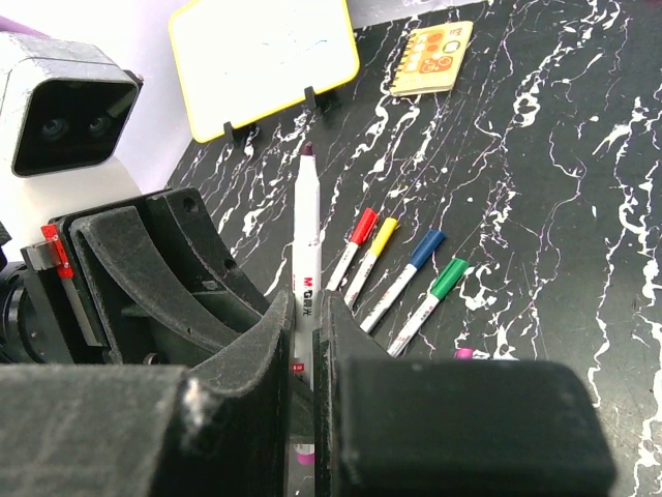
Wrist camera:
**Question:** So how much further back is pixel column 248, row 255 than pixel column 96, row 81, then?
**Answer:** That's about 37.5 cm.

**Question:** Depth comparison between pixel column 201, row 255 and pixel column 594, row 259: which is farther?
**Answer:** Pixel column 594, row 259, I'd say.

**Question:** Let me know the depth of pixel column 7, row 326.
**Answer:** Looks like 17.6 cm.

